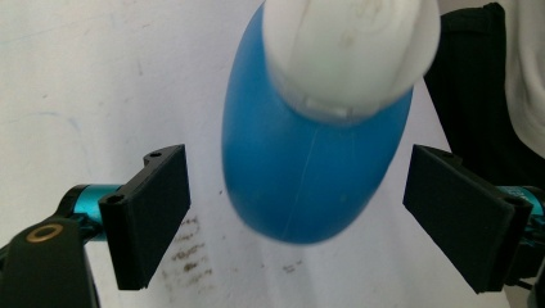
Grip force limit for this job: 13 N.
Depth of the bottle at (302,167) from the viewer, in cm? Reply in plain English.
From where the picture was taken, the bottle at (302,167) is about 11.4 centimetres away.
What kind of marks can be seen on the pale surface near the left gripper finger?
Small dark brownish smudges
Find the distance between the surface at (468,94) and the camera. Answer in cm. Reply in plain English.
The distance from the camera to the surface at (468,94) is 36.4 centimetres.
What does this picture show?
A blue bottle with a white cap is between two black gripper fingers, above a pale, marked surface.
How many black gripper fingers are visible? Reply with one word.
Two
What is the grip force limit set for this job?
The grip force limit is 13 N.
